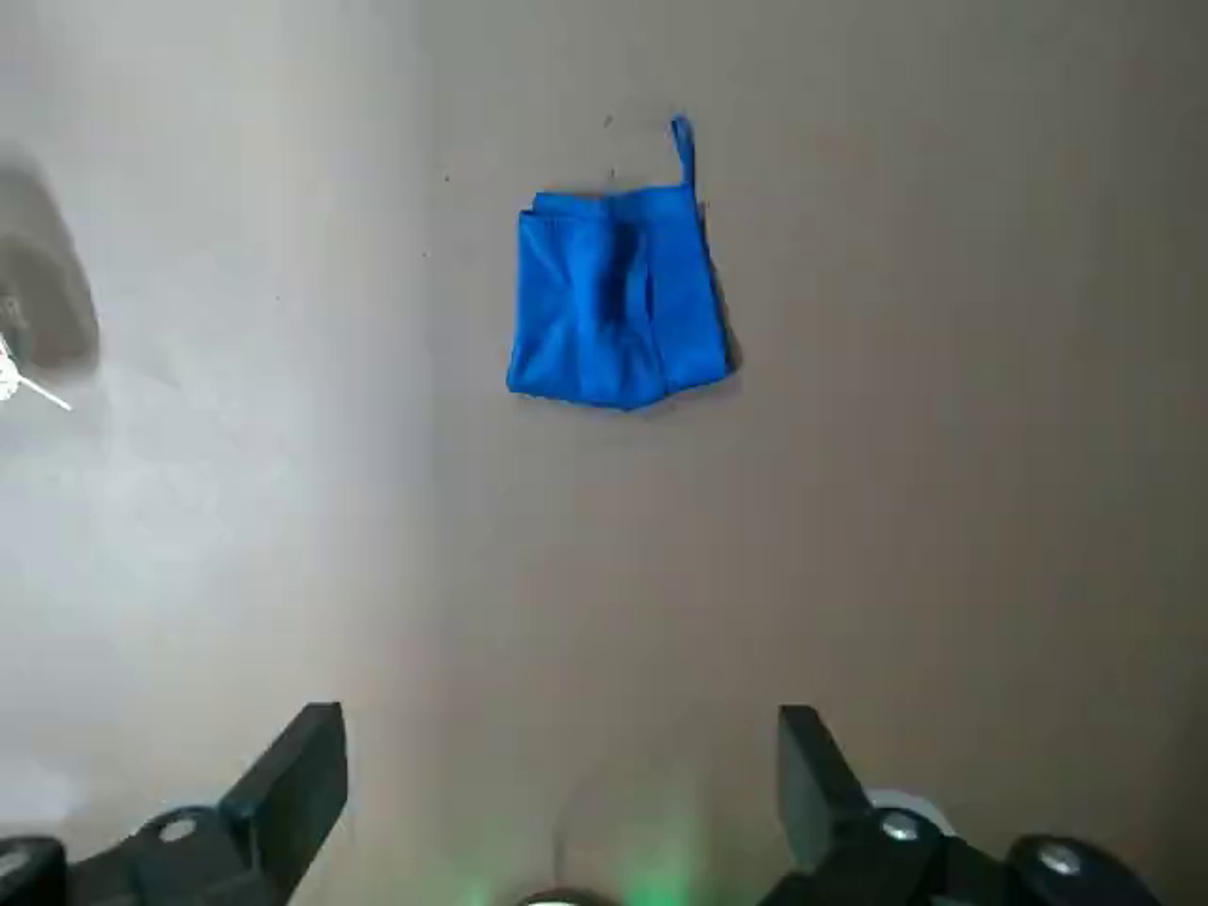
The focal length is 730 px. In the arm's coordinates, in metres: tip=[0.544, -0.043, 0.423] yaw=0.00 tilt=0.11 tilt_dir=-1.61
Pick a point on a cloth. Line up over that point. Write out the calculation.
Cloth: pixel (618, 312)
Going straight down, the gripper lands at: (599, 406)
Error right in the picture ≈ 0.014 m
Error up in the picture ≈ 0.069 m
Picture right, in the arm's axes = (cos(yaw), sin(yaw)) = (cos(0.00), sin(0.00)) = (1.000, 0.000)
Picture up, in the arm's axes = (-sin(yaw), cos(yaw)) = (0.000, 1.000)
Move = error right × picture right + error up × picture up = 0.014 × (1.000, 0.000) + 0.069 × (0.000, 1.000) = (0.014, 0.069) m
New position = tip + move = (0.544, -0.043) + (0.014, 0.069) = (0.558, 0.026) m
Length of the move = √(0.014² + 0.069²) = 0.070 m
Lined up before moving (within 0.02 m)? 0.070 ≥ 0.02, so no
